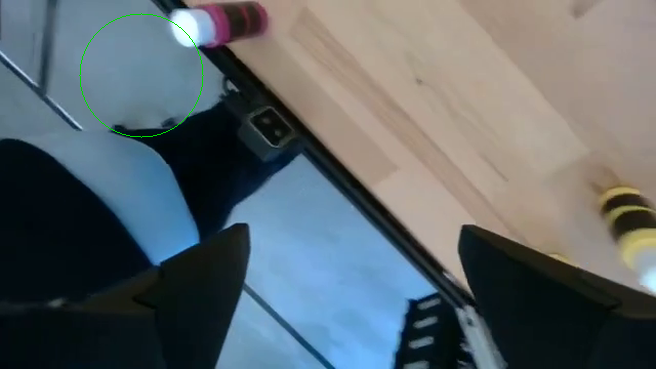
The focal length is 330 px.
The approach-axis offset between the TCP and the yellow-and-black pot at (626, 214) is 13 centimetres.
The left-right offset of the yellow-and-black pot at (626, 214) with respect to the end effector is 22 centimetres to the right.
